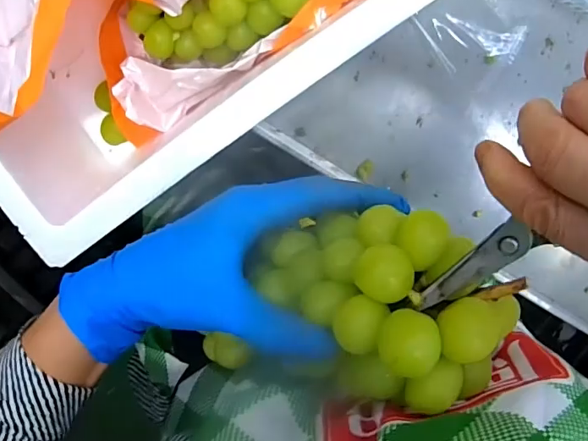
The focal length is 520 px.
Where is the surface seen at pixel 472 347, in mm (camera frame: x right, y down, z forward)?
(72, 53, 199)

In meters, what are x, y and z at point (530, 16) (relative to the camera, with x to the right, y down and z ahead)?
(0.234, -0.194, 0.442)

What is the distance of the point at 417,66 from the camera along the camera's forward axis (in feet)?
1.499

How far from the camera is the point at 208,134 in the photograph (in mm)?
306

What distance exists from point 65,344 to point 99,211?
3.76 inches

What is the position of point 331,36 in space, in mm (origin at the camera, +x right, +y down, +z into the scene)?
(22, -105, 285)

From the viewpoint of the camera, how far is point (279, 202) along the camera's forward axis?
25.3cm

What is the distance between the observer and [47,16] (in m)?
0.285

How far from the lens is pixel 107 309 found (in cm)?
25.0

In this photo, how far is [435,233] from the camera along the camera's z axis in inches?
8.56

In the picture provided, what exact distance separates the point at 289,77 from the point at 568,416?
230mm

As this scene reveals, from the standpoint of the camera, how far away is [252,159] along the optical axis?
659 mm

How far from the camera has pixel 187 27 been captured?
34.4 centimetres

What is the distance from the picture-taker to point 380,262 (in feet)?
0.690
